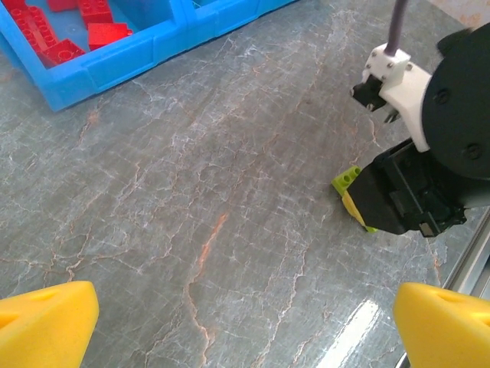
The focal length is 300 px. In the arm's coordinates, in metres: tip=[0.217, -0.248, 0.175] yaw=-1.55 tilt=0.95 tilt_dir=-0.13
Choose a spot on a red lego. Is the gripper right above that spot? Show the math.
Red lego: at (102, 34)
Spot straight below the gripper: (205, 324)
Error right in the image ≈ -0.121 m
Error up in the image ≈ 0.269 m
Image right, in the arm's axes = (cos(yaw), sin(yaw)) = (cos(-1.55), sin(-1.55)) = (0.021, -1.000)
Image up, in the arm's axes = (-sin(yaw), cos(yaw)) = (1.000, 0.021)
Move = error right × image right + error up × image up = -0.121 × (0.021, -1.000) + 0.269 × (1.000, 0.021) = (0.266, 0.127) m
Target = tip + move = (0.217, -0.248) + (0.266, 0.127) = (0.483, -0.121) m
Distance to move = √(0.266² + 0.127²) = 0.295 m
Lined up (within 0.02 m)? 0.295 ≥ 0.02, so no
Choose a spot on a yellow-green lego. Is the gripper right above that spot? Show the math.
Yellow-green lego: at (342, 180)
Spot straight below the gripper: (205, 324)
Error right in the image ≈ 0.130 m
Error up in the image ≈ 0.131 m
Image right, in the arm's axes = (cos(yaw), sin(yaw)) = (cos(-1.55), sin(-1.55)) = (0.021, -1.000)
Image up, in the arm's axes = (-sin(yaw), cos(yaw)) = (1.000, 0.021)
Move = error right × image right + error up × image up = 0.130 × (0.021, -1.000) + 0.131 × (1.000, 0.021) = (0.134, -0.127) m
Target = tip + move = (0.217, -0.248) + (0.134, -0.127) = (0.351, -0.375) m
Distance to move = √(0.134² + (-0.127)²) = 0.185 m
Lined up (within 0.02 m)? 0.185 ≥ 0.02, so no
